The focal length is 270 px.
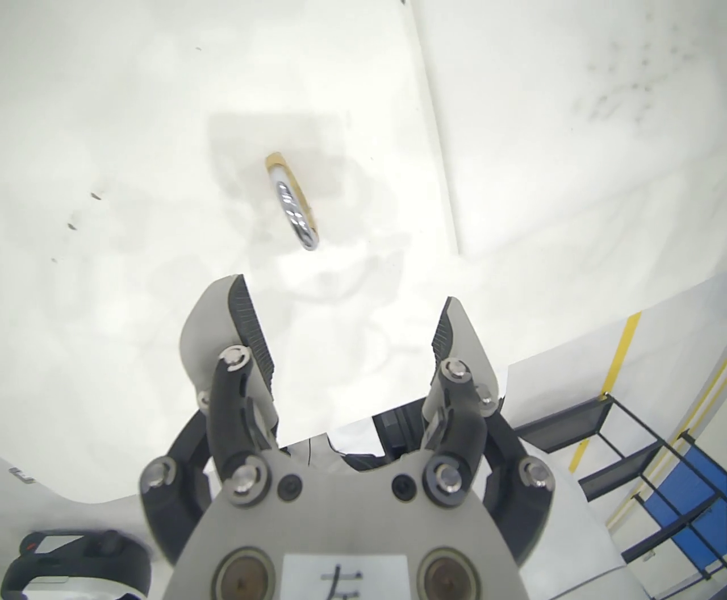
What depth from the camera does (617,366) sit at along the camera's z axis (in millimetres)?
1642

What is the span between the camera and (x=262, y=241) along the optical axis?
6.51 inches

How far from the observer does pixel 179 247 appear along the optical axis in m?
0.156

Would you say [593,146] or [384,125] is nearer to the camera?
[384,125]

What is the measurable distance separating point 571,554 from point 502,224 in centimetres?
39.9

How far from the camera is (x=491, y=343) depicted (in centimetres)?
26.5

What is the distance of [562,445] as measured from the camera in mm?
1839

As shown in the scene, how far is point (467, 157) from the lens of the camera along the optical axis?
164 millimetres

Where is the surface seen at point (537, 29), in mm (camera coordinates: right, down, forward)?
(101, -149, 134)

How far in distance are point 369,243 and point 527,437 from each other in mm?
2091

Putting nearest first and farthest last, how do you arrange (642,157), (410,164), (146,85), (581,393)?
1. (146,85)
2. (410,164)
3. (642,157)
4. (581,393)

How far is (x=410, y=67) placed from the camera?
0.134m

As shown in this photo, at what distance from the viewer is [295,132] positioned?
5.48 inches

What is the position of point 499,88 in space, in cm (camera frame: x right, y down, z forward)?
(8.3, -12.0, 14.7)

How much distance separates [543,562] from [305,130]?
0.491 metres

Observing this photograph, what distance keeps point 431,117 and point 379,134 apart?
0.103 feet

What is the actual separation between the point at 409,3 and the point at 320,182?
0.094 m

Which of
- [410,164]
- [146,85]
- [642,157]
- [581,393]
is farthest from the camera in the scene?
[581,393]

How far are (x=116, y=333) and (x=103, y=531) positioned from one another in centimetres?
191.9

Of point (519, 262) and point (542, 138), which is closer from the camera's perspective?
point (542, 138)

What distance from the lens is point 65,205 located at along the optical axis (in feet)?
0.431

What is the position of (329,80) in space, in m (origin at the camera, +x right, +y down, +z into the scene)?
(-0.012, -0.109, 0.130)
